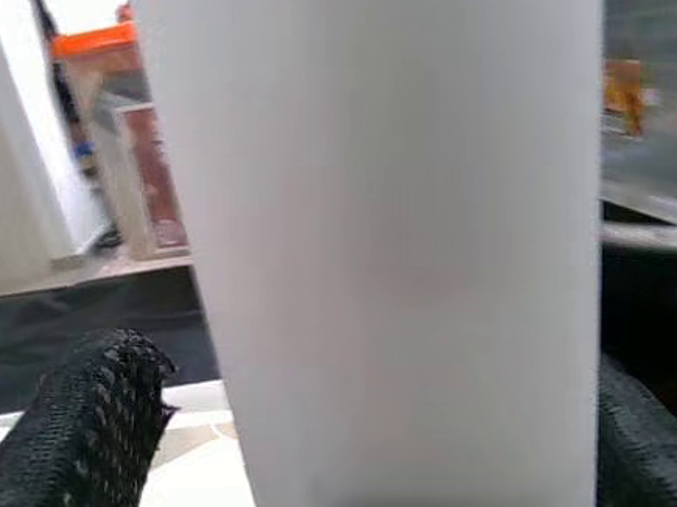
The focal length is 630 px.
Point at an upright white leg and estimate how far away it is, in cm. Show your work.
Position in the image: (391, 311)
Opposite edges: (212, 330), (598, 330)
Apparent size = 598 - 212 = 386 px
True size ≈ 3.6 cm
Depth = focal length * true size / apparent size = 630 * 3.6 / 386 = 5.9 cm
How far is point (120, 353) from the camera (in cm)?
8.6
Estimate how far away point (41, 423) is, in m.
0.068
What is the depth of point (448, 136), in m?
0.053
